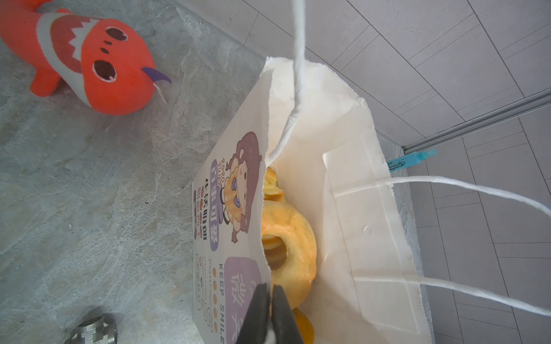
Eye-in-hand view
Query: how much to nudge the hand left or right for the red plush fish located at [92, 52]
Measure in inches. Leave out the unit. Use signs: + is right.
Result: -8.2
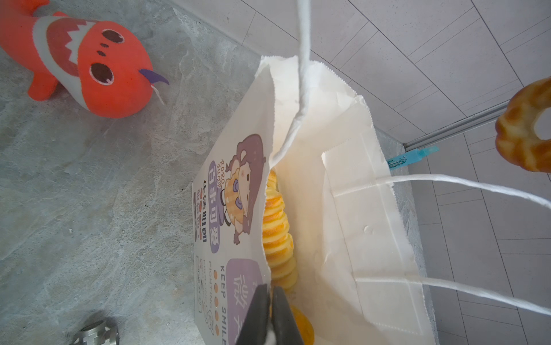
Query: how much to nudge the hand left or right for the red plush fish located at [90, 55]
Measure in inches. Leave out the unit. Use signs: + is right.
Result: -8.3
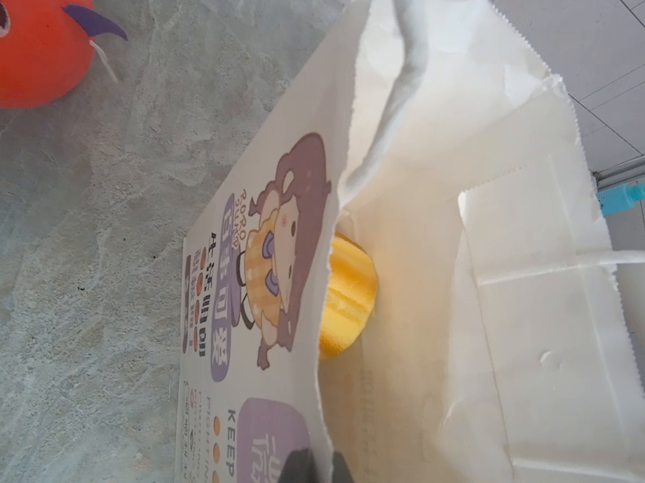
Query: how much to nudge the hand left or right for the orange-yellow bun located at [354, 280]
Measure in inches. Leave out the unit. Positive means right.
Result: +1.2
